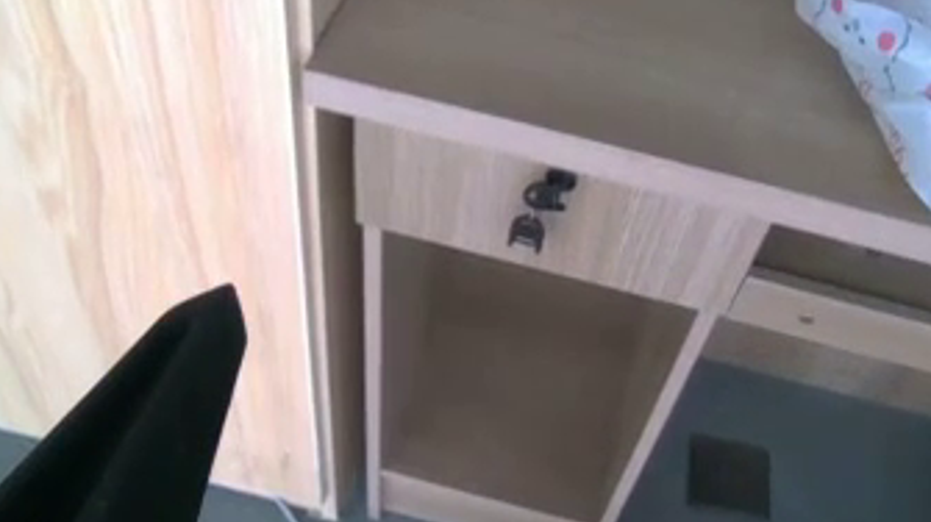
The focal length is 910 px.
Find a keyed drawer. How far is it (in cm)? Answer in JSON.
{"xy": [635, 240], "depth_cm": 64.2}
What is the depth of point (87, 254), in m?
0.770
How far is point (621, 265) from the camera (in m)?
0.666
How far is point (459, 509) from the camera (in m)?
1.082
